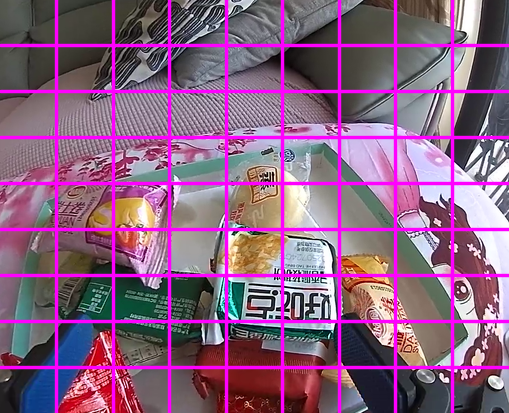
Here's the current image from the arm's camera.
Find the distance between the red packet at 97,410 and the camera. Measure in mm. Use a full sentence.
Looking through the camera, the red packet at 97,410 is about 101 mm away.
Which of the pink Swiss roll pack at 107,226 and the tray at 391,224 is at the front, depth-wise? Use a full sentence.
Of the tray at 391,224 and the pink Swiss roll pack at 107,226, the one nearer the lens is the pink Swiss roll pack.
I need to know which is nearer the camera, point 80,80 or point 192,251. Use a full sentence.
Checking point 80,80 against point 192,251, the one with less depth is point 192,251.
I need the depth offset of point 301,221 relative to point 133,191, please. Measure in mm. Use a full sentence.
The distance from the camera to point 301,221 exceeds that to point 133,191 by 62 mm.
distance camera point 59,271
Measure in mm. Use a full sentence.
By my estimate, point 59,271 is 173 mm from the camera.
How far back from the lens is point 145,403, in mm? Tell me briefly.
Looking through the camera, point 145,403 is about 134 mm away.
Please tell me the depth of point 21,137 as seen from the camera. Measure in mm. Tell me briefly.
The photo places point 21,137 at a depth of 366 mm.
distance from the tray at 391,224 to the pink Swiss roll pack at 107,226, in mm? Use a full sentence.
The vector from the tray at 391,224 to the pink Swiss roll pack at 107,226 has a length of 208 mm.
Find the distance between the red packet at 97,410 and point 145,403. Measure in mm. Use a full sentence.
The segment joining the red packet at 97,410 and point 145,403 has a length of 39 mm.
